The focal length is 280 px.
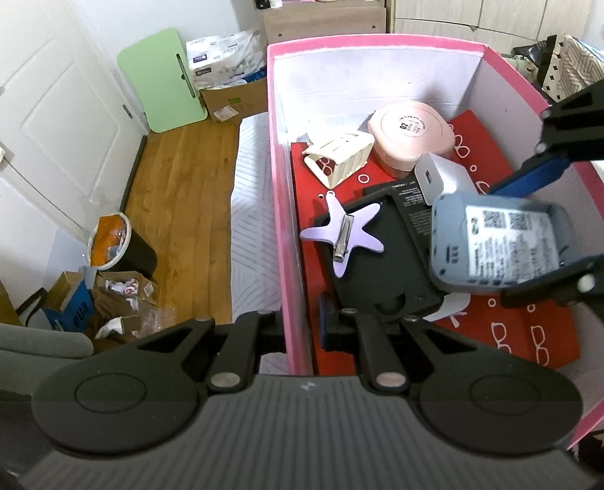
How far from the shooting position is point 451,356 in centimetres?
6.4

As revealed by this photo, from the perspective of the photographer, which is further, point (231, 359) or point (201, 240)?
point (201, 240)

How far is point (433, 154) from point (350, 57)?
0.339 ft

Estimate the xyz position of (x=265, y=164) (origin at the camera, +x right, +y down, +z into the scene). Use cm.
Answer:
(-3.6, -6.3, 25.4)

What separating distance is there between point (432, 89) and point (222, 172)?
1100 millimetres

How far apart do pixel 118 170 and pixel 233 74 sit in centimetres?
74.3

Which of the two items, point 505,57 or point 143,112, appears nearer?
point 505,57

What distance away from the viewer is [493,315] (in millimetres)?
162

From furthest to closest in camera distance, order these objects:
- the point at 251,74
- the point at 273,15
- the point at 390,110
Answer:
the point at 251,74 > the point at 273,15 > the point at 390,110

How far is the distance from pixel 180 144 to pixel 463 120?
4.711 feet

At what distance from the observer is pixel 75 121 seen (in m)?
0.842

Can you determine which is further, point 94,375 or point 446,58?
point 446,58

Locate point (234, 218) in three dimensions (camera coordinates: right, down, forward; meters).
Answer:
(-0.060, -0.012, 0.234)

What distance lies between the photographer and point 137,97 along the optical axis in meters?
1.237

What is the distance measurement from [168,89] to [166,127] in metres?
0.265

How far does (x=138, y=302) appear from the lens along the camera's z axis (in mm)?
842

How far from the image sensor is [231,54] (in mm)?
976

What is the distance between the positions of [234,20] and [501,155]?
132.1cm

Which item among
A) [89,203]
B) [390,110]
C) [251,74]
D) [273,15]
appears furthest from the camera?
[251,74]

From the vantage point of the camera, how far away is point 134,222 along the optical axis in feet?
3.755

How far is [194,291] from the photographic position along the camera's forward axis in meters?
0.954

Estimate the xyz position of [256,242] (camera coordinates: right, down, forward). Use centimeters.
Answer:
(-3.8, 0.8, 21.9)

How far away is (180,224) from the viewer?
1.100 metres
